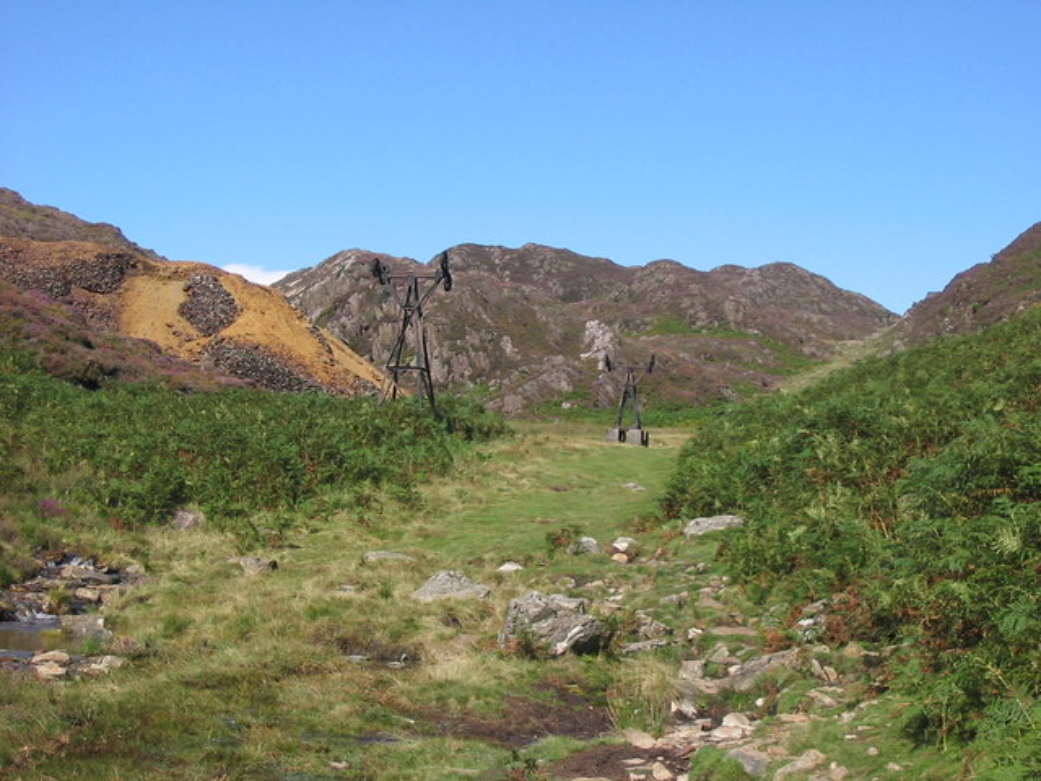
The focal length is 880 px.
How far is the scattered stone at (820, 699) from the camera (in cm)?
830.5
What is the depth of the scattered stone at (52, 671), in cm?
982.0
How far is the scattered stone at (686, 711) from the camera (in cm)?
925.8
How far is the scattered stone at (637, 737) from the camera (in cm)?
853.9
